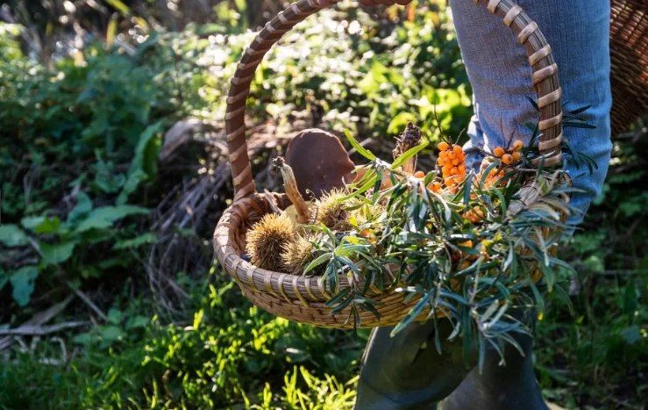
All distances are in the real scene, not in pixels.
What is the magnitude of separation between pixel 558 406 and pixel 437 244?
1237mm

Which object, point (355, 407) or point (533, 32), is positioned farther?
point (355, 407)

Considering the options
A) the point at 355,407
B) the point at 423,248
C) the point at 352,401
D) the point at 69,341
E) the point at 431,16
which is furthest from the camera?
the point at 431,16

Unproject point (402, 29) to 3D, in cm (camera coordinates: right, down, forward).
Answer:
(33, -74, 351)

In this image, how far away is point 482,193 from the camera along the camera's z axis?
4.31ft

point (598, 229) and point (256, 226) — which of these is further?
point (598, 229)

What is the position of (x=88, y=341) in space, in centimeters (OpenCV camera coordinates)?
(-75, 44, 264)

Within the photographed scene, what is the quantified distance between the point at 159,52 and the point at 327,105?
1.28m

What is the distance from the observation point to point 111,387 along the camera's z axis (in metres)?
2.30

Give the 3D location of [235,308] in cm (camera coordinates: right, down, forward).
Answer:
(-28, 32, 258)

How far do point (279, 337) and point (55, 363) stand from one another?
0.74m

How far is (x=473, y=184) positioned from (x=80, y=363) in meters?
1.63

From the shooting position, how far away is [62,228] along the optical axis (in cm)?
298

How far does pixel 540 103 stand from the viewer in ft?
4.45

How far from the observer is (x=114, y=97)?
3.48m

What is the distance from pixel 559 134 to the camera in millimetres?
1369

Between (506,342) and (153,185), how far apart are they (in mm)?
1807

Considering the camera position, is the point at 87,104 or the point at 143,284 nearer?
the point at 143,284

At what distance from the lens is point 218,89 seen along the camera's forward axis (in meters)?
3.63

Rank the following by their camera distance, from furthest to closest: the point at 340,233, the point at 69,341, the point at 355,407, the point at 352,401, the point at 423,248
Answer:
the point at 69,341, the point at 352,401, the point at 355,407, the point at 340,233, the point at 423,248

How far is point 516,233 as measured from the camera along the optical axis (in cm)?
122

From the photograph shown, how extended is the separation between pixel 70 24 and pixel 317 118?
3.28 metres

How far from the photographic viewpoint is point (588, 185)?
158cm
